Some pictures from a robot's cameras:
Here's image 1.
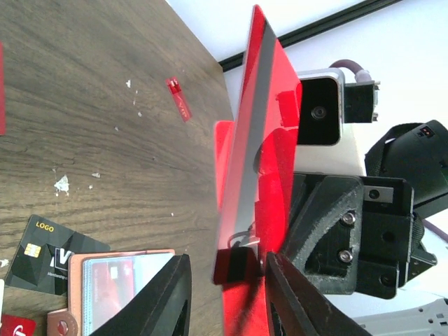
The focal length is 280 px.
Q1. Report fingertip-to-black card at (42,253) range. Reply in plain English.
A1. About 0.193 m.

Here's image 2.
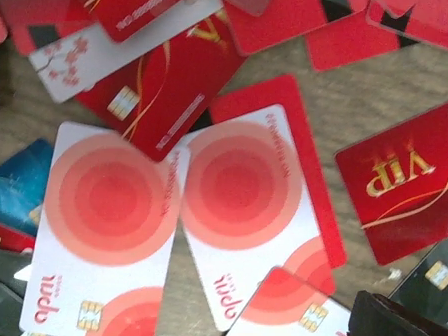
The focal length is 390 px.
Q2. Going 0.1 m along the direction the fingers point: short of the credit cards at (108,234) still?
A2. Nope.

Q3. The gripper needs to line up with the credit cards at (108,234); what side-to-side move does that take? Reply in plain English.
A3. 0.024 m left.

